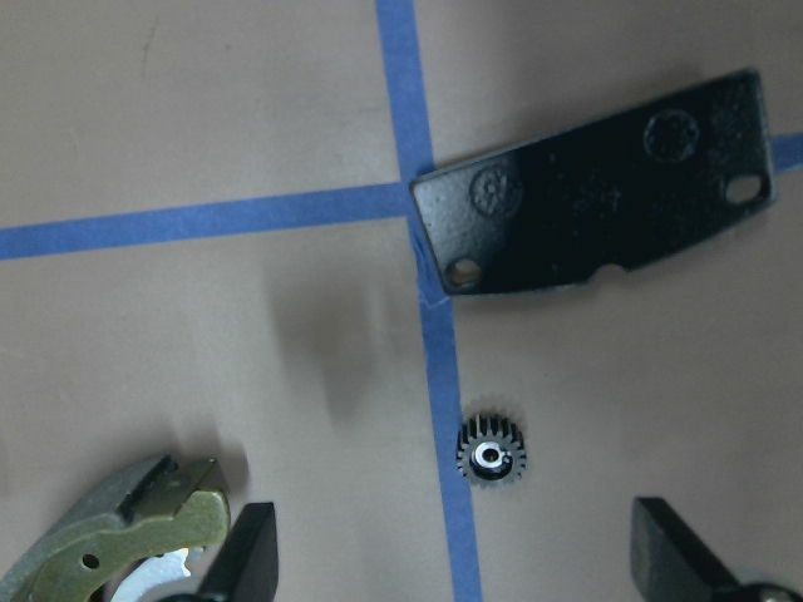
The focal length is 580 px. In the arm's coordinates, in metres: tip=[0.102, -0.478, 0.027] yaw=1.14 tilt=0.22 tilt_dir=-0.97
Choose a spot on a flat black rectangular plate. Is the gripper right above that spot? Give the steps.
Flat black rectangular plate: pixel (601, 188)
Spot straight below the gripper: (453, 460)
Offset right in the image ~ 0.036 m
Offset up in the image ~ 0.086 m
Image right, in the arm's axes = (cos(yaw), sin(yaw)) = (cos(1.14), sin(1.14)) = (0.418, 0.909)
Image up, in the arm's axes = (-sin(yaw), cos(yaw)) = (-0.909, 0.418)
Move = offset right * image right + offset up * image up = 0.036 * (0.418, 0.909) + 0.086 * (-0.909, 0.418) = (-0.063, 0.069) m
Target = tip + move = (0.102, -0.478) + (-0.063, 0.069) = (0.039, -0.409) m
Distance to move = sqrt((-0.063)**2 + 0.069**2) = 0.093 m
Lined up (within 0.02 m)? 0.093 >= 0.02, so no
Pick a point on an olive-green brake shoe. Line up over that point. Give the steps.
Olive-green brake shoe: pixel (112, 552)
Spot straight below the gripper: (453, 460)
Offset right in the image ~ -0.104 m
Offset up in the image ~ -0.023 m
Image right, in the arm's axes = (cos(yaw), sin(yaw)) = (cos(1.14), sin(1.14)) = (0.418, 0.909)
Image up, in the arm's axes = (-sin(yaw), cos(yaw)) = (-0.909, 0.418)
Move = offset right * image right + offset up * image up = -0.104 * (0.418, 0.909) + (-0.023) * (-0.909, 0.418) = (-0.023, -0.104) m
Target = tip + move = (0.102, -0.478) + (-0.023, -0.104) = (0.079, -0.582) m
Distance to move = sqrt((-0.023)**2 + (-0.104)**2) = 0.107 m
Lined up before moving (within 0.02 m)? 0.107 >= 0.02, so no
